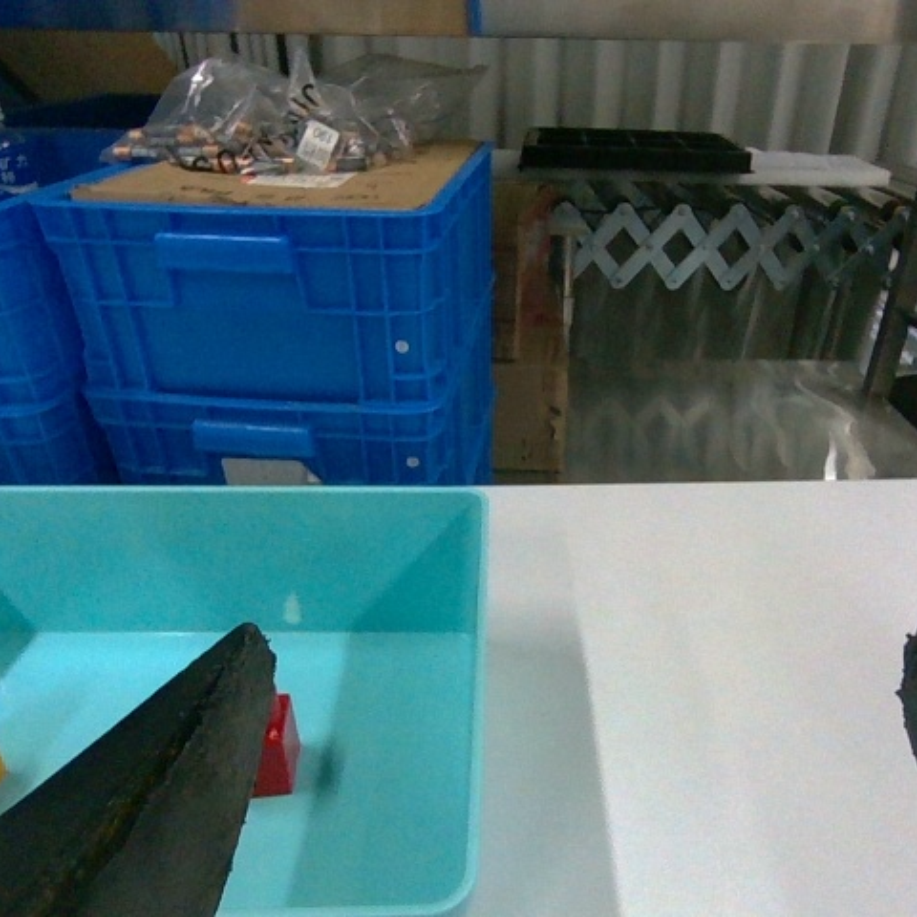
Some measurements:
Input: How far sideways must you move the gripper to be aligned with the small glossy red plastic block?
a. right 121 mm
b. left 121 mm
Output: b. left 121 mm
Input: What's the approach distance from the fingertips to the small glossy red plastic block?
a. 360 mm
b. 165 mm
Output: b. 165 mm
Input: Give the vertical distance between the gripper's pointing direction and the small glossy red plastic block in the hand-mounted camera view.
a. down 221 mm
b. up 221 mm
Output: a. down 221 mm
